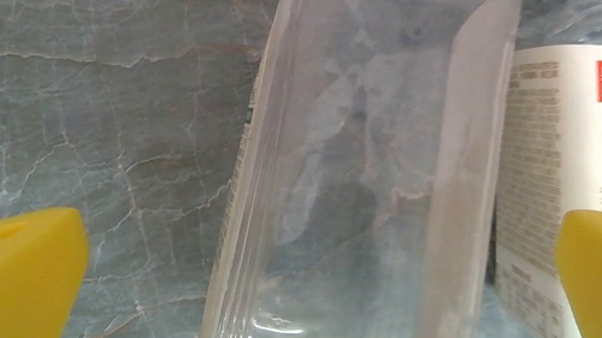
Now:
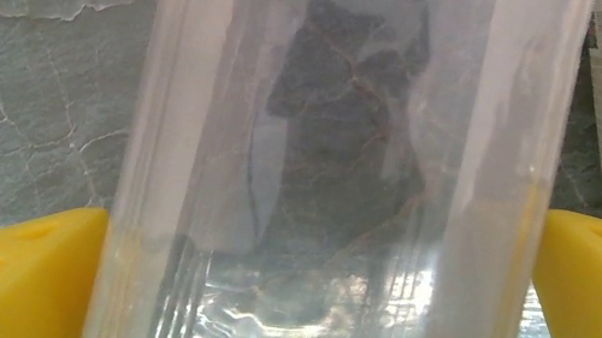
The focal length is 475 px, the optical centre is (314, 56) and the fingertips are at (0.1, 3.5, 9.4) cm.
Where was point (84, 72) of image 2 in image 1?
[136, 108]
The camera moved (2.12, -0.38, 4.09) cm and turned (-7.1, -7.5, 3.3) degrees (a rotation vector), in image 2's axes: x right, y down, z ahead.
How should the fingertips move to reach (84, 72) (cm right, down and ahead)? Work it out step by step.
Same point in image 1: (136, 108)
Lens distortion: small
Corrected for the turn = (136, 108) rotated by (7.1, 7.5, -3.3) degrees = (206, 56)
Shift in x = 206 - 84 = 122 px
Pixels from centre = 206 - 314 = -108 px
Depth = (focal length * move right - pixels from centre * move ahead) / shift = (475 * 2.12 - (-108) * 4.09) / 122 = (1007 - (-441.72)) / 122 = 1448.72 / 122 = 11.9 cm
Right of the camera = (x - centre x) * depth / focal length = (84 - 314) * 11.9 / 475 = -5.8 cm
Down from the camera = (y - centre y) * depth / focal length = (72 - 56) * 11.9 / 475 = 0.4 cm
Offset = (right, down, depth) - fingertips = (-5.8, 0.4, 11.9) - (0.1, 3.5, 9.4) = (-5.9, -3.1, 2.5) cm
Between the fingers? no
